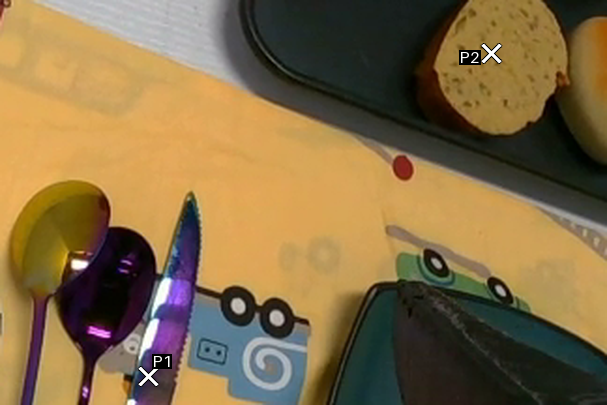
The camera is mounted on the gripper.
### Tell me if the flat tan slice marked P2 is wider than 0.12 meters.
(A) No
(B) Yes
(A) No

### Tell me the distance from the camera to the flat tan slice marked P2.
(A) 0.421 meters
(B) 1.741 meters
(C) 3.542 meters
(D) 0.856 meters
(A) 0.421 meters

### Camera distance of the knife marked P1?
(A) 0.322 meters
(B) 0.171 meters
(A) 0.322 meters

